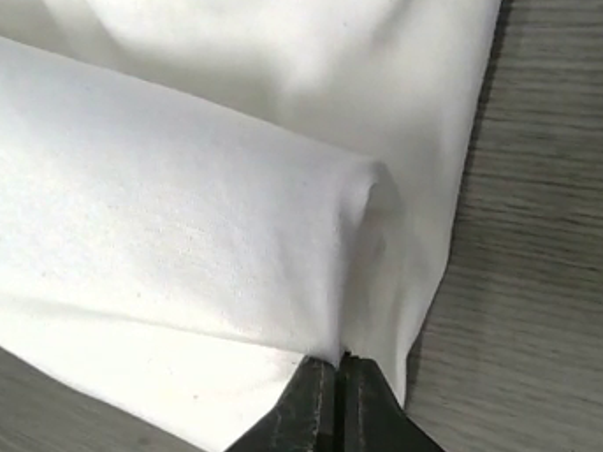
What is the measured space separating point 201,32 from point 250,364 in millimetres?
81

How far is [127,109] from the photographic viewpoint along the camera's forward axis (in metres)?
0.164

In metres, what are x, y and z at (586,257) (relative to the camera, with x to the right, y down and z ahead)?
(0.066, 0.007, 0.154)

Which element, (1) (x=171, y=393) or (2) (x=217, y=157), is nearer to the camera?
(2) (x=217, y=157)

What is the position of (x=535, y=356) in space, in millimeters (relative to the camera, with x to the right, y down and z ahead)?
(59, 33, 168)

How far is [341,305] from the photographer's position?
0.136 m

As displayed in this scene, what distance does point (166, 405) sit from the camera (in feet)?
0.582

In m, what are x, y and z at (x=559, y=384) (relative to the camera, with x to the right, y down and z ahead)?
(0.065, 0.040, 0.166)

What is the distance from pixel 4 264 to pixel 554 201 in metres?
0.139

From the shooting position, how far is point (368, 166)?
0.457 ft

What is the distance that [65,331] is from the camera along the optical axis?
183mm

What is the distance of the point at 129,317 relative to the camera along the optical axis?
16.4cm

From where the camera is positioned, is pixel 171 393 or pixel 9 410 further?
pixel 9 410

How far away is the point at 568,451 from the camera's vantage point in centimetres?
17.0

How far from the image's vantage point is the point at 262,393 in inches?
6.05

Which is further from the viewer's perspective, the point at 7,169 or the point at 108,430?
the point at 108,430

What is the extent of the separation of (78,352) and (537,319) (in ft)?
0.391

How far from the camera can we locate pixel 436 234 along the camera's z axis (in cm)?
16.4

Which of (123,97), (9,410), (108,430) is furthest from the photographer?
(9,410)

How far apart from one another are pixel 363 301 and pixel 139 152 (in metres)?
0.059

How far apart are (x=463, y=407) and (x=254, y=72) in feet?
0.342

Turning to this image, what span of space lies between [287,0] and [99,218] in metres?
0.064

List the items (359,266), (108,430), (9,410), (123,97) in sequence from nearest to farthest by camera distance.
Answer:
(359,266), (123,97), (108,430), (9,410)
